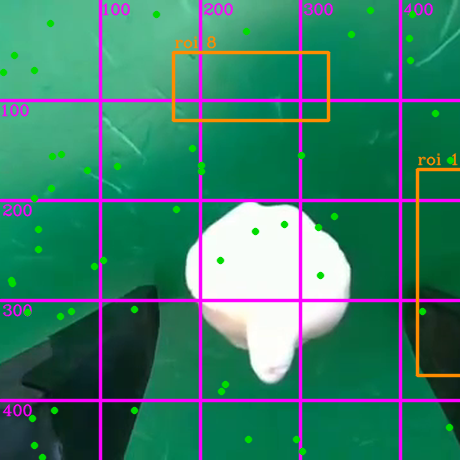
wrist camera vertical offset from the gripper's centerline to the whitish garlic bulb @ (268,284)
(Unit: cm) 1.7 cm up
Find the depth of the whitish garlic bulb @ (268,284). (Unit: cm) 8.5 cm
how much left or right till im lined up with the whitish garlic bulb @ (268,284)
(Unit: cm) 0.4 cm to the left
